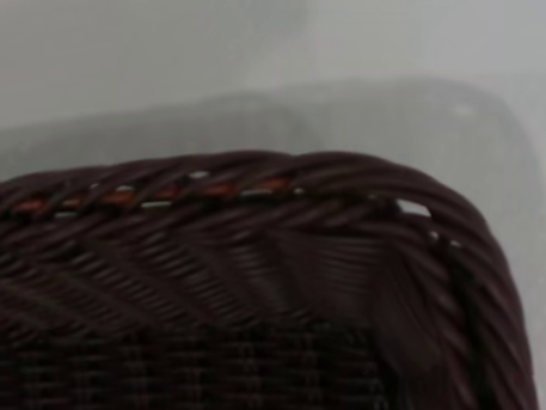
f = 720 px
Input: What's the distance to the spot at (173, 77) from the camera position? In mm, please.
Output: 265 mm
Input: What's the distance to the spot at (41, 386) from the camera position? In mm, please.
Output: 250 mm
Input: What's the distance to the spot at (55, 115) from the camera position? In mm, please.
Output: 275 mm
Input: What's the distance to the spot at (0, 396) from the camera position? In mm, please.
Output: 249 mm
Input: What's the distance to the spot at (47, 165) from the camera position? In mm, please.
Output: 276 mm
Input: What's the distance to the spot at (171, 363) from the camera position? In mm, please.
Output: 247 mm
